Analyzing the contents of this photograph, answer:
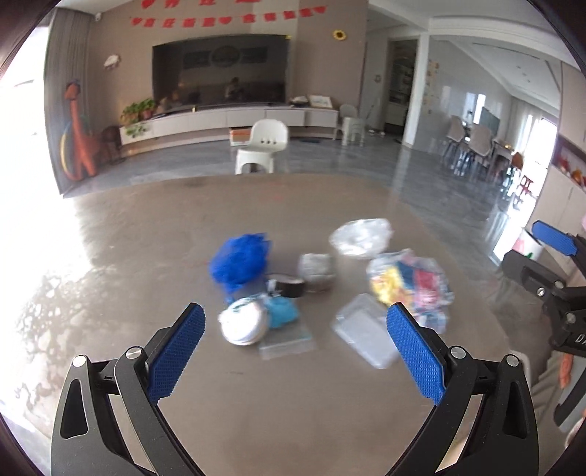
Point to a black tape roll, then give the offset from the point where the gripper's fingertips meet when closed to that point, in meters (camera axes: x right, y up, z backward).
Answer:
[288,286], offset (-0.006, -0.013, -0.130)

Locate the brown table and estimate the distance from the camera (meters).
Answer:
(293, 421), 0.166 meters

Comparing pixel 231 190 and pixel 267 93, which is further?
pixel 267 93

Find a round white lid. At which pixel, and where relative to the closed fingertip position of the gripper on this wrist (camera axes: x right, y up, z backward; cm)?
(242, 326), offset (-5.5, -5.2, -9.7)

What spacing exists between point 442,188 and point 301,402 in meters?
2.395

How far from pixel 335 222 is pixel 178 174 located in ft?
5.833

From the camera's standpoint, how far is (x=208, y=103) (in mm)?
2111

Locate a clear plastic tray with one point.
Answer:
(364, 330)

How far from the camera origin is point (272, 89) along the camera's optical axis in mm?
2198

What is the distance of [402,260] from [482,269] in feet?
3.894

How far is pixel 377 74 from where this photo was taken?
3.261 metres

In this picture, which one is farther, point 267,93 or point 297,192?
point 267,93

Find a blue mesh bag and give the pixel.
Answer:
(240, 262)

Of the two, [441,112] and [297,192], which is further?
[441,112]

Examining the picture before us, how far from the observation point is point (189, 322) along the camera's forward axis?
0.088 m

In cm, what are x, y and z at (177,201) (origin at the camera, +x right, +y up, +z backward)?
(-27.1, 10.2, -46.8)

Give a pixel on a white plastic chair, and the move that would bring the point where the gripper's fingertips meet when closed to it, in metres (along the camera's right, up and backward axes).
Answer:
[262,147], offset (-0.210, 0.694, -1.277)

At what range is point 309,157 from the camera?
6.883 ft

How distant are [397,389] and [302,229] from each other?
30.2 cm

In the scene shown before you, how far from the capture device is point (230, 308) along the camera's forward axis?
24.5cm

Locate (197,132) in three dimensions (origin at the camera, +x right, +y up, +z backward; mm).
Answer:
(-1144, 1349, -2284)

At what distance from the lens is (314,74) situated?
2226 millimetres

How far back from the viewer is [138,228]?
382mm
